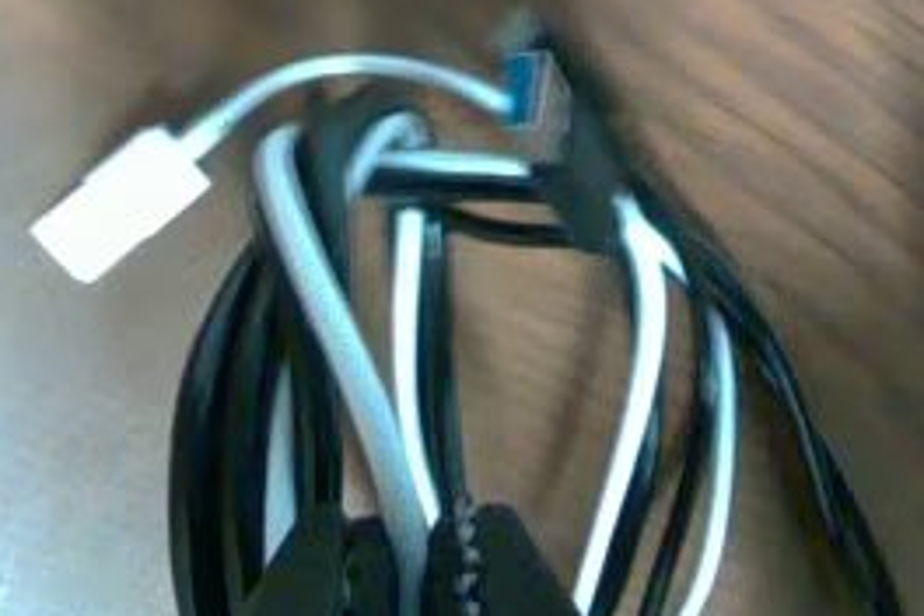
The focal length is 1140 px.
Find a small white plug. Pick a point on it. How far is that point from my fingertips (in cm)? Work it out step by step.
Where the fingertips would meet: at (402, 571), depth ≈ 9.5 cm
Small white plug: at (145, 183), depth ≈ 19.6 cm
Forward = object depth − fingertip depth = 19.6 − 9.5 = 10.1 cm
Right of the fingertips ≈ -4.5 cm
Down from the fingertips ≈ -3.1 cm
Straight-line distance = √(forward² + right² + down²) = √(10.1² + (-4.5)² + (-3.1)²) = 11.5 cm
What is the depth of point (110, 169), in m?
0.20
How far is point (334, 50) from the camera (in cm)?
20.9
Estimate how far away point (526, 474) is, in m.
0.22
